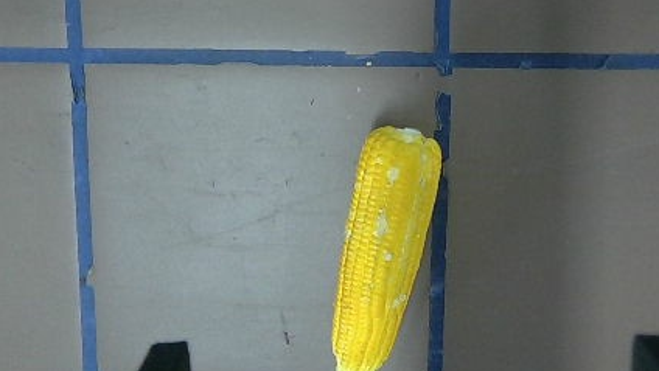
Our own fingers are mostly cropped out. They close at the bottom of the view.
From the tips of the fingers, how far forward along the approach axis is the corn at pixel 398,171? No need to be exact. 0.27 m
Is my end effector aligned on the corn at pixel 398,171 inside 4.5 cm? yes
